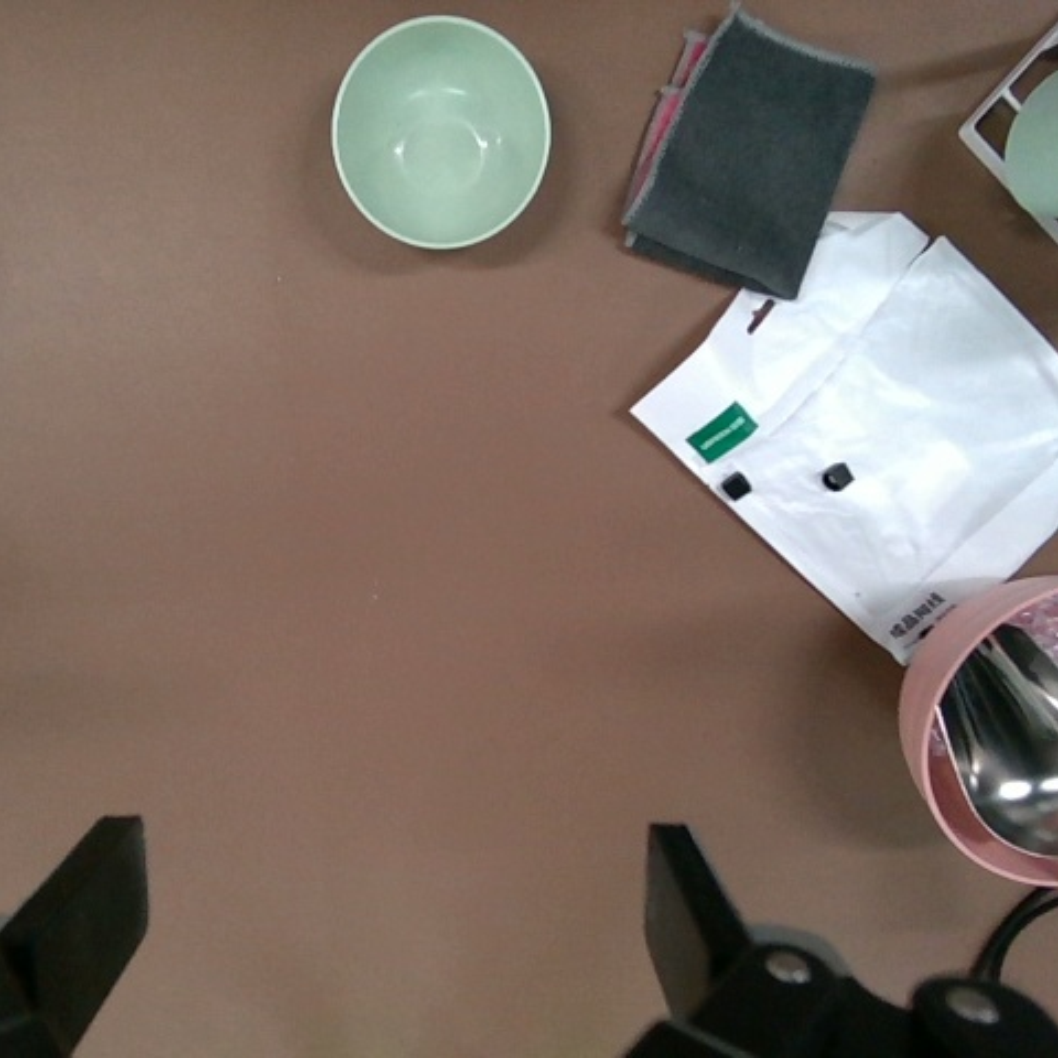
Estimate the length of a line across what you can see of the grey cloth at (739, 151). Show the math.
Actual span: about 10.6 cm
Edge pixels: (673, 126), (833, 187)
Span in pixels = sqrt((833 - 673)^2 + (187 - 126)^2) = 171 px
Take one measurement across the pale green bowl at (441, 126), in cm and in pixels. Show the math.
Actual span: about 12.1 cm
Edge pixels: (333, 132), (549, 132)
Span in pixels = 549 - 333 = 216 px
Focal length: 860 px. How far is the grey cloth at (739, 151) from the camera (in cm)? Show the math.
Distance from the camera = focal length * actual span / span in pixels = 860 * 10.6 / 171 = 53.3 cm
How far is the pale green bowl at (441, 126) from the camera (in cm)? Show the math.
Distance from the camera = focal length * actual span / span in pixels = 860 * 12.1 / 216 = 48.2 cm
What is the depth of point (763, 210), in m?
0.513
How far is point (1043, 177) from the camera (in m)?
0.476
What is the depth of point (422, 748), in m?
0.603
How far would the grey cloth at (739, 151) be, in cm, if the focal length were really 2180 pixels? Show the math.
Distance from the camera = focal length * actual span / span in pixels = 2180 * 10.6 / 171 = 135.1 cm
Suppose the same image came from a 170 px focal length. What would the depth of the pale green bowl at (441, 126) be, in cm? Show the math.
Distance from the camera = focal length * actual span / span in pixels = 170 * 12.1 / 216 = 9.5 cm
